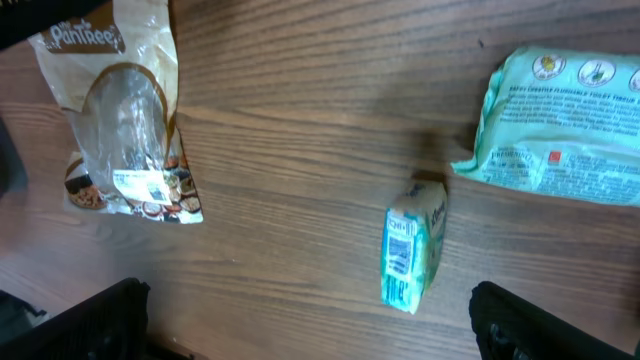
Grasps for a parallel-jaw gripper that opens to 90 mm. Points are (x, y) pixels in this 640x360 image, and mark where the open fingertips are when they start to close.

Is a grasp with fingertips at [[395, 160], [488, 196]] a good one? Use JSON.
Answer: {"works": false, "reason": "slips"}

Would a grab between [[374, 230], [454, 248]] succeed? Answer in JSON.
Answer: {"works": true}

